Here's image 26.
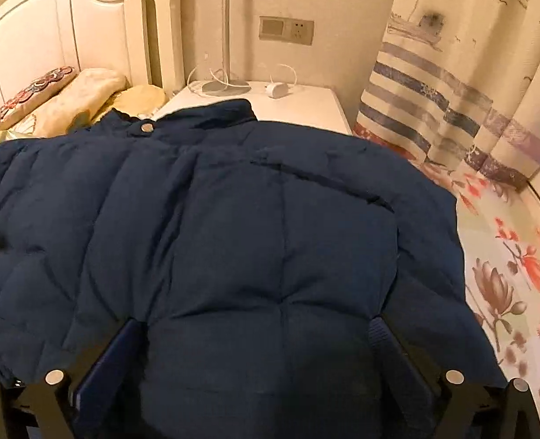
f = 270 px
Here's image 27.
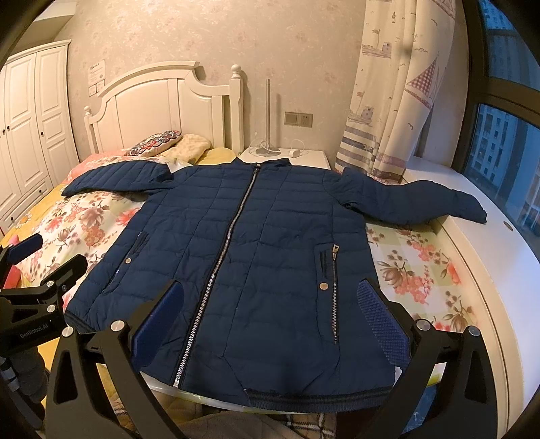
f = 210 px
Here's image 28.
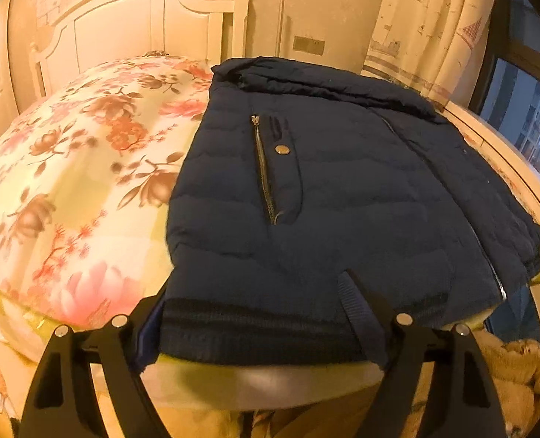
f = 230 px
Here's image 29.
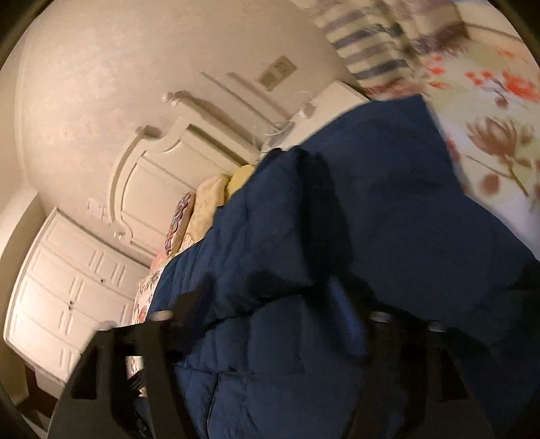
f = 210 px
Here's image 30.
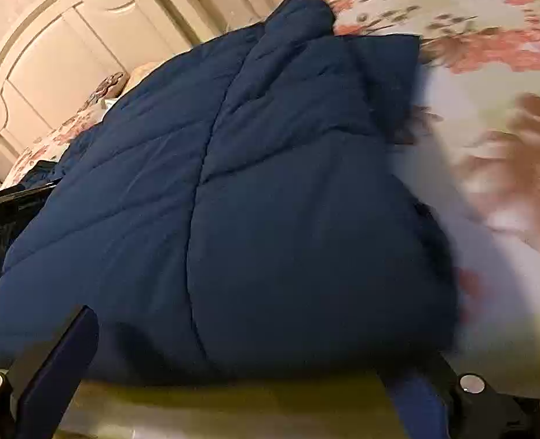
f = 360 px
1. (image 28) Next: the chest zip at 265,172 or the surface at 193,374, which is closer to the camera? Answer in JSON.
{"answer": "surface at 193,374"}
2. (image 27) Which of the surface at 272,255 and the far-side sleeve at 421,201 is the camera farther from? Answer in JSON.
{"answer": "far-side sleeve at 421,201"}
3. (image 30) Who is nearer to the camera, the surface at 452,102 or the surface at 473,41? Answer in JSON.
{"answer": "surface at 452,102"}
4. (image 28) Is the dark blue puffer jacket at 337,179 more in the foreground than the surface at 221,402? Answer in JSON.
{"answer": false}
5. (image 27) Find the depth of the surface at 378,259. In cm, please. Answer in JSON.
{"answer_cm": 34.9}
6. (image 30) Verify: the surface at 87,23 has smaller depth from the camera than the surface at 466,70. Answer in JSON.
{"answer": false}
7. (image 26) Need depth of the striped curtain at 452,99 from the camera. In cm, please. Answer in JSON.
{"answer_cm": 39.7}
